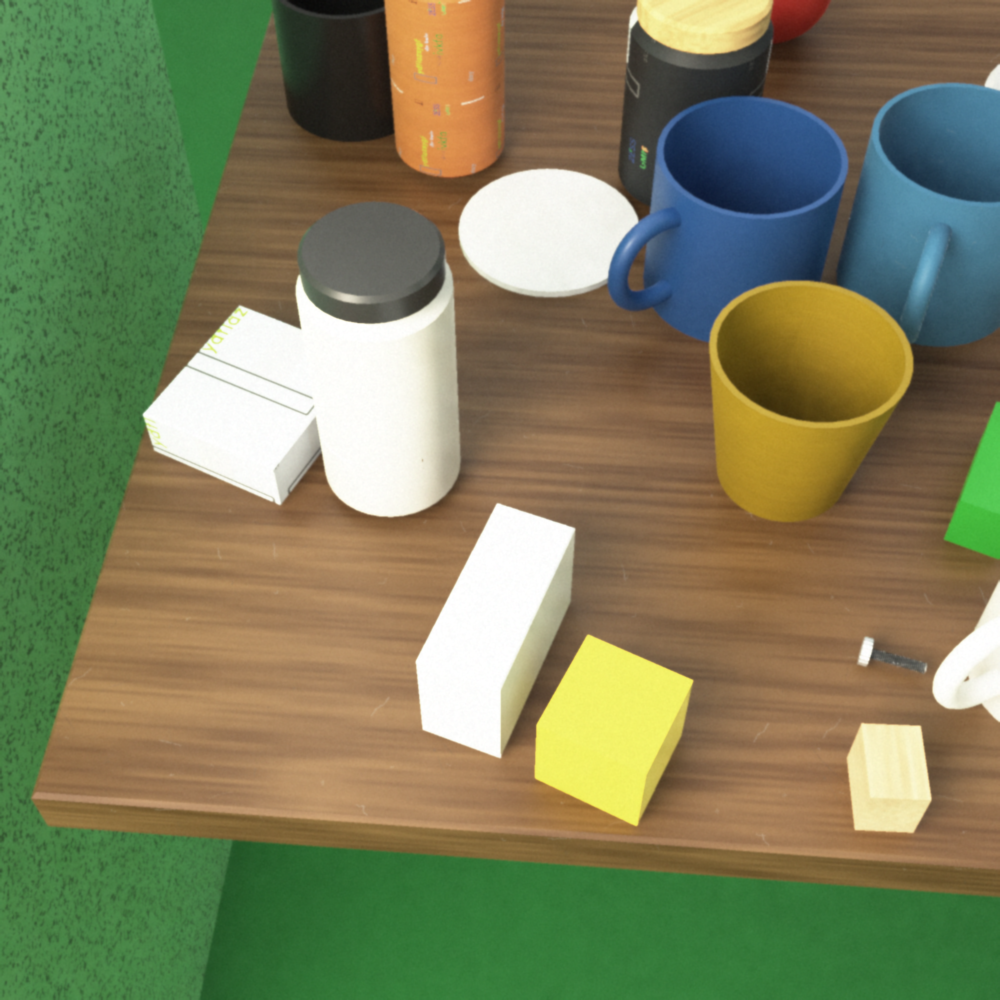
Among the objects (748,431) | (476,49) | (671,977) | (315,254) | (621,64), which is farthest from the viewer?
(671,977)

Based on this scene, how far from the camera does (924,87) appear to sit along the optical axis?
67.8cm

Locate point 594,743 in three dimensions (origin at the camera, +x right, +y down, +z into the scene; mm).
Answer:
(35, 90, 515)

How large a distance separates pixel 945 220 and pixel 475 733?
317mm

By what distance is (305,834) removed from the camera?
559 mm

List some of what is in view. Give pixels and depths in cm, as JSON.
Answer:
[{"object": "cube", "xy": [611, 729], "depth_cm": 51.8}, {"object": "box", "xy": [243, 408], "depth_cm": 63.7}]

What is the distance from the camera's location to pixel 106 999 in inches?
39.21

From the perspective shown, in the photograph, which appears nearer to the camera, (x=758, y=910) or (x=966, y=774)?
(x=966, y=774)

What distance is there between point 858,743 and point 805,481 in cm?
11.8

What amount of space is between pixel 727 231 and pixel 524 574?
20.3 cm

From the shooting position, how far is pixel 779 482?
0.601 m

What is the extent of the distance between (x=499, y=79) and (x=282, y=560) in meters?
0.293

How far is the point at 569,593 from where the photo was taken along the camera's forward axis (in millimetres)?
596

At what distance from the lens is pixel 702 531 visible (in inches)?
24.72

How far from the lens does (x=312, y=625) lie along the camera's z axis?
598 mm

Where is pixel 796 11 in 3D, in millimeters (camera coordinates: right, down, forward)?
(172, -284, 809)

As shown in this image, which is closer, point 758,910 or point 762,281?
point 762,281

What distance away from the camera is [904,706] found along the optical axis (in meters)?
0.574
